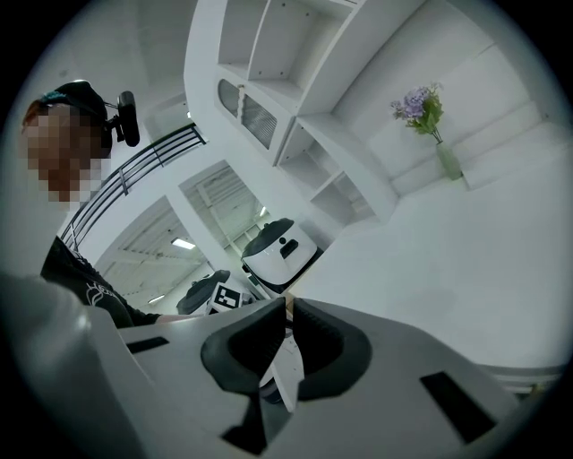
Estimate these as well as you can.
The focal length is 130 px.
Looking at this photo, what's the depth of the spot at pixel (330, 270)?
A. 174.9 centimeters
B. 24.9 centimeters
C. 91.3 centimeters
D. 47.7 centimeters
D

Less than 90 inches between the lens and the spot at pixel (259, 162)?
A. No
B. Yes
B

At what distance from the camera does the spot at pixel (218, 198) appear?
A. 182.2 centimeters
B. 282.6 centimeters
B

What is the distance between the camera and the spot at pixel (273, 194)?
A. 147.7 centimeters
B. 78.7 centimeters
A

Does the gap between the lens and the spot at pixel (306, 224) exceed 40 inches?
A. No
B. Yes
B

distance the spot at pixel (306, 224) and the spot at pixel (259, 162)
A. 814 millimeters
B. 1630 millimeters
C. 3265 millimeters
A

